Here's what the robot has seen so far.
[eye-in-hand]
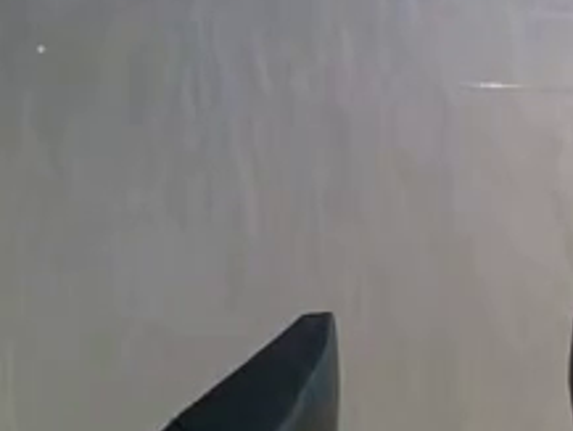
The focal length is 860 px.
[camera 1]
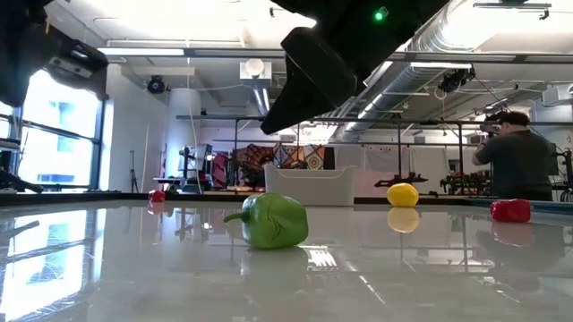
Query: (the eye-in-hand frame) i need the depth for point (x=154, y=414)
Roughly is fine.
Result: I'd say 19 cm.
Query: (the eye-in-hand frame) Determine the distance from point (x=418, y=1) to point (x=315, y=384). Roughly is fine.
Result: Just about 22 cm.
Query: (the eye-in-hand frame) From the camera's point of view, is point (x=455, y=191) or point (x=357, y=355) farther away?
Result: point (x=455, y=191)
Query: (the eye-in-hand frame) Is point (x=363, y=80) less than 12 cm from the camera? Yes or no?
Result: No
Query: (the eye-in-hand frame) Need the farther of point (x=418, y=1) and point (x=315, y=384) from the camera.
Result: Looks like point (x=418, y=1).
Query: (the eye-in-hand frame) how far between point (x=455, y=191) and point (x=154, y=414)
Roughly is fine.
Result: Around 11 cm.
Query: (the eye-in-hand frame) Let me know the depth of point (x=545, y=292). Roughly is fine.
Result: 24 cm, roughly.
